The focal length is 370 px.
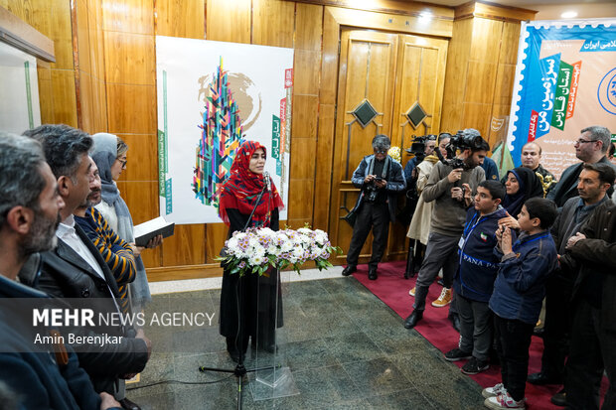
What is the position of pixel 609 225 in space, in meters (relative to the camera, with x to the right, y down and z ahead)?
(1.69, 0.12, 2.05)

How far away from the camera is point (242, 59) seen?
13.5ft

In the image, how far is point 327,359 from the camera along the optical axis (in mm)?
2875

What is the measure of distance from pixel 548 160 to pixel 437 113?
4.88ft

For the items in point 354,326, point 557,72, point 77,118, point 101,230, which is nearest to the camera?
point 101,230

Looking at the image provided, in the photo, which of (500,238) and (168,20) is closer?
(500,238)

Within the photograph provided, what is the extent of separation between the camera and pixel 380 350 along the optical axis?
303 cm

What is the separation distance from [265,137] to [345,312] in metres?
2.19

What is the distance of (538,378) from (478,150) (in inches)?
71.4

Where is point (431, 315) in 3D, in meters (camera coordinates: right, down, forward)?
(1.24, 1.11, 3.67)

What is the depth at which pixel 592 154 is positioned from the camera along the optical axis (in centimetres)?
285

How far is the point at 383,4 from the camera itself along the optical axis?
4512 mm

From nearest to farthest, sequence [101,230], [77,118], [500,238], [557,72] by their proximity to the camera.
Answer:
[101,230] < [500,238] < [77,118] < [557,72]

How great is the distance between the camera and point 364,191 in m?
4.48

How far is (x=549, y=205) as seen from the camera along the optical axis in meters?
2.20

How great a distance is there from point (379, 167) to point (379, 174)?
0.09m

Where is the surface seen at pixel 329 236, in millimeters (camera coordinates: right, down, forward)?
(286, 425, 4887)

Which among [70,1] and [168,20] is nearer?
[70,1]

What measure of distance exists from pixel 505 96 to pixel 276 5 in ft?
10.7

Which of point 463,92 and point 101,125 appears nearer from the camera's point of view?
point 101,125

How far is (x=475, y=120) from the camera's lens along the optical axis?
492 cm

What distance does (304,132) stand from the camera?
4.51m

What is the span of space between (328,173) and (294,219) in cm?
74
